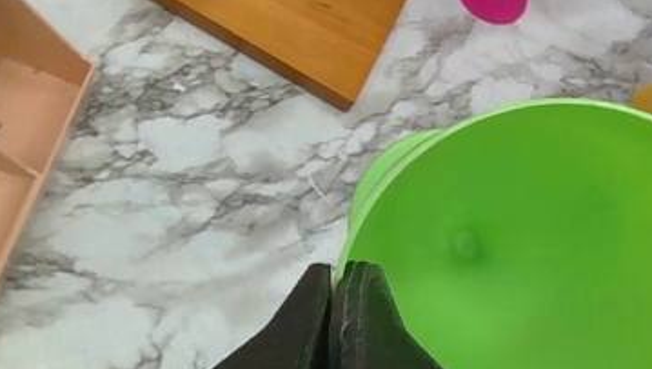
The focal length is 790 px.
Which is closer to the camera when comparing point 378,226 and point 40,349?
point 378,226

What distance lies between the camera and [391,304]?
11.7 cm

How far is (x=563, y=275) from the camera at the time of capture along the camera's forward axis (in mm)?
178

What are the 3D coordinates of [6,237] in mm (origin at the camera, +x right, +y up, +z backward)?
(-187, -31, -475)

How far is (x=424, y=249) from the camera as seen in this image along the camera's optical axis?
0.609 ft

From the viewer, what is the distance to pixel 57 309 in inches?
19.45

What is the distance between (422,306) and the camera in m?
0.19

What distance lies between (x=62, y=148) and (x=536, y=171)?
1.312 feet

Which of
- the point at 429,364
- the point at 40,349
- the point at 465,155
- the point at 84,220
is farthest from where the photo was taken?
the point at 84,220

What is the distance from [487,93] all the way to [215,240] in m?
0.26

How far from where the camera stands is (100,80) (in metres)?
0.55

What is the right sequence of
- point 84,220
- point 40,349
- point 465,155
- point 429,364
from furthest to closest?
point 84,220 → point 40,349 → point 465,155 → point 429,364

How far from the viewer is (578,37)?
0.70 m

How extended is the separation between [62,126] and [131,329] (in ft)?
0.44

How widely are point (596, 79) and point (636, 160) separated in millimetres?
584

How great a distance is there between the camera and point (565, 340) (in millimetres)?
176

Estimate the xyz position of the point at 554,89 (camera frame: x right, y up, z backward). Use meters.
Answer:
(0.201, 0.083, -0.675)

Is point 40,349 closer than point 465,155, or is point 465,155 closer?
point 465,155

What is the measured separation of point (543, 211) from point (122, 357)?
380 mm

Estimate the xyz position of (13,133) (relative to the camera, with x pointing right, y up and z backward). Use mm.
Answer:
(-200, 33, -517)

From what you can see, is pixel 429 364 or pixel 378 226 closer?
pixel 429 364

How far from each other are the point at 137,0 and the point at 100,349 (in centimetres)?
25.0

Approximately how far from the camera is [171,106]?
561mm
